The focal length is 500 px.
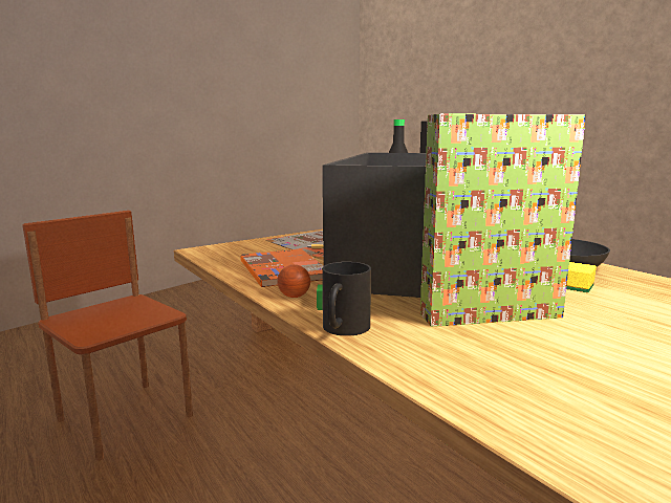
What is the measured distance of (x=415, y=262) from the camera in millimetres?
838

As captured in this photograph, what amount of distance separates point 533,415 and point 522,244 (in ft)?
0.939

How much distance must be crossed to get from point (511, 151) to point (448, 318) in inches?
9.89

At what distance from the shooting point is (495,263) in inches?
28.41

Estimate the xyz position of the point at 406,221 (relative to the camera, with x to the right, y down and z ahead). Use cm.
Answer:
(11.7, -4.9, 82.6)

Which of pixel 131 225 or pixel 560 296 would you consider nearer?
pixel 560 296

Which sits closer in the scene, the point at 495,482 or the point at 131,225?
the point at 495,482

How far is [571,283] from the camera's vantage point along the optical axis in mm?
885

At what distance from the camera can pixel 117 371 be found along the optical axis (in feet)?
8.451

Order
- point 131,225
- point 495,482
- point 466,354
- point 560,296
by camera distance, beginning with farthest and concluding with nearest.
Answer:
point 131,225 → point 495,482 → point 560,296 → point 466,354

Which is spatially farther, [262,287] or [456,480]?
[456,480]

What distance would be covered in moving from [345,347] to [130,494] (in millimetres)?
1447

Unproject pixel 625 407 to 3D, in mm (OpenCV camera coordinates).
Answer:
(303, 163, 520)

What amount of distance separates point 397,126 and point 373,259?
66.1 cm

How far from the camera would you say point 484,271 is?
2.370ft

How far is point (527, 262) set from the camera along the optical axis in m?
0.729

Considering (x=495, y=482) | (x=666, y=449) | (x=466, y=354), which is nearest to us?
(x=666, y=449)

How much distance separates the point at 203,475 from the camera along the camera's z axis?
1806 millimetres

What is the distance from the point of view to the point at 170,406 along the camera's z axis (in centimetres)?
225.4

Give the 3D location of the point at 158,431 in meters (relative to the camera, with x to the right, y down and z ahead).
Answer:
(-0.721, 0.735, 2.070)

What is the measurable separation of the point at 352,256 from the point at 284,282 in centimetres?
12.5

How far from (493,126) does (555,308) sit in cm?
29.4

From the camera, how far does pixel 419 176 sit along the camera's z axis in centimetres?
80.3
